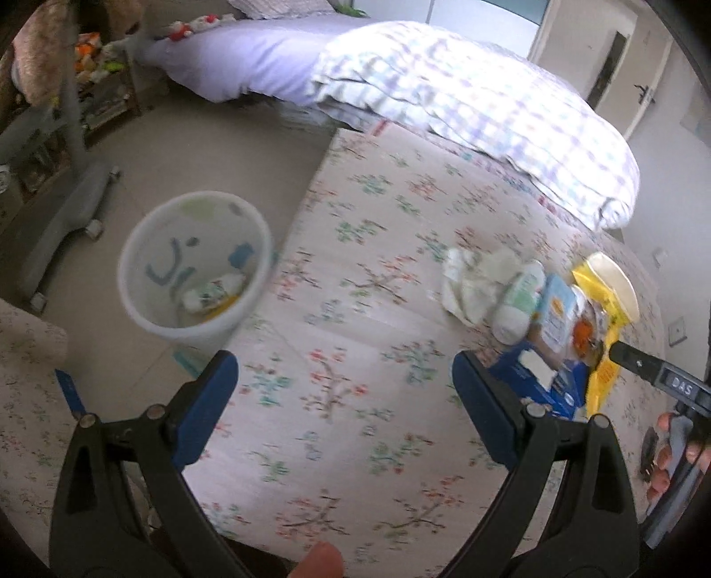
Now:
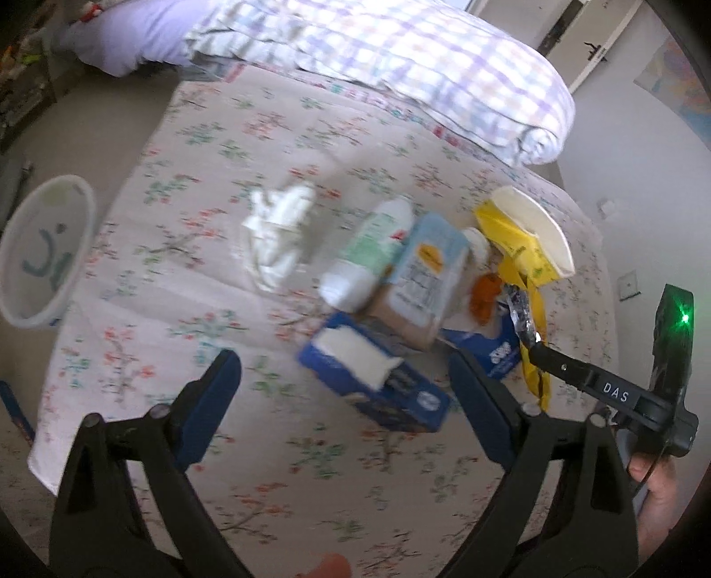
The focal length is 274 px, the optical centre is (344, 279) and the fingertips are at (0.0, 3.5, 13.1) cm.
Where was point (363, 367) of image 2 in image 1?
[541, 376]
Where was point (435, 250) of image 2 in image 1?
[559, 302]
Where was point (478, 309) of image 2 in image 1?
[580, 345]
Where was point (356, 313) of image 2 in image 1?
[514, 345]
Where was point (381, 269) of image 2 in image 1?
[532, 314]
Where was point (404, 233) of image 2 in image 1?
[542, 289]
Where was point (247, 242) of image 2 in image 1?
[449, 288]
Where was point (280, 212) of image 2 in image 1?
[493, 270]
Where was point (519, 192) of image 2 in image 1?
[606, 257]
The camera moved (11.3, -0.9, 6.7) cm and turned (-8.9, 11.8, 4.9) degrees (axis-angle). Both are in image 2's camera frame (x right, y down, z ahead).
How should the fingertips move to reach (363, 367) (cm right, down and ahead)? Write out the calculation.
In image 1: (541, 376)
Lens distortion: too large to triangulate
Estimated depth ≈ 13.6 cm
Right of the camera = (x − centre x) × depth / focal length = (363 − 344) × 13.6 / 274 = 0.9 cm
Down from the camera = (y − centre y) × depth / focal length = (367 − 279) × 13.6 / 274 = 4.4 cm
From the fingertips = (right, down, depth) − fingertips = (0.9, 4.4, 13.6) − (0.0, 3.5, 13.1) = (0.9, 0.9, 0.5) cm
Between the fingers? maybe
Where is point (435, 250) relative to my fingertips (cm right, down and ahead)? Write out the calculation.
In image 1: (559, 302)
Lens distortion: too large to triangulate
Estimated depth ≈ 21.4 cm
Right of the camera ≈ 7.4 cm
Down from the camera ≈ -2.4 cm
From the fingertips = (right, down, depth) − fingertips = (7.4, -2.4, 21.4) − (0.0, 3.5, 13.1) = (7.4, -5.9, 8.3) cm
Between the fingers? no
